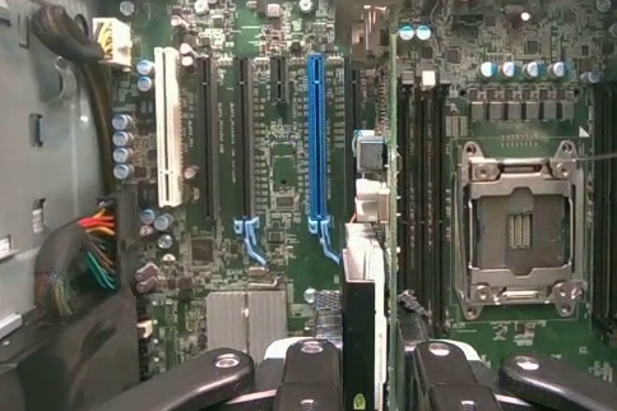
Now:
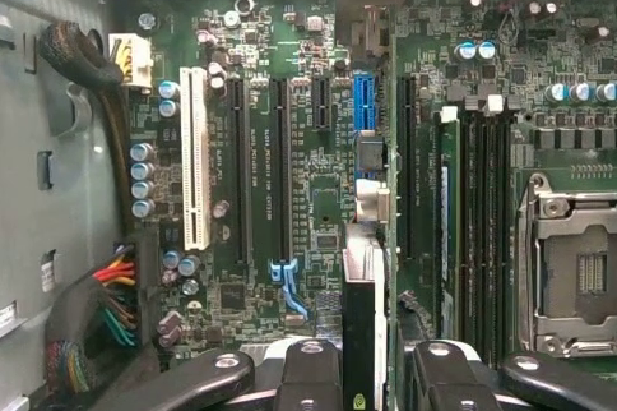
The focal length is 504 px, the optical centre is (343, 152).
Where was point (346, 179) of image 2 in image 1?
[301, 146]
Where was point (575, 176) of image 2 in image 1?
[504, 145]
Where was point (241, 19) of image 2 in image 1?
[209, 7]
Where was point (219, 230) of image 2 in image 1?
[191, 191]
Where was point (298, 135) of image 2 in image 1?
[260, 108]
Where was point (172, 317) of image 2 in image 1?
[149, 267]
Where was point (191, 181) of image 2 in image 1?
[165, 147]
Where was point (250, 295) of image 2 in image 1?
[217, 249]
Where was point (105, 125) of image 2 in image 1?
[89, 97]
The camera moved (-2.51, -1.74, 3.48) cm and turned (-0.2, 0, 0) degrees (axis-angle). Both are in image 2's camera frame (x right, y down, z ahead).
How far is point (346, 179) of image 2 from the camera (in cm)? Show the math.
In image 1: (301, 146)
Lens distortion: small
With the camera's turn undone = (301, 146) rotated by (0.2, 0, 0) degrees = (301, 144)
Shift in x = 301 - 346 = -45 px
Pixels from centre = 301 - 343 = -42 px
Depth = (focal length * move right - pixels from centre * move ahead) / shift = (504 * (-2.51) - (-42) * 3.48) / (-45) = (-1265.04 - (-146.16)) / (-45) = -1118.88 / (-45) = 24.9 cm
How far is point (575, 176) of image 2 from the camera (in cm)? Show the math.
In image 1: (504, 145)
Lens distortion: small
With the camera's turn undone = (504, 145) rotated by (0.2, 0, 0) degrees = (504, 143)
Shift in x = 504 - 575 = -71 px
Pixels from centre = 504 - 343 = 161 px
Depth = (focal length * move right - pixels from centre * move ahead) / shift = (504 * (-2.51) - 161 * 3.48) / (-71) = (-1265.04 - 560.28) / (-71) = -1825.32 / (-71) = 25.7 cm
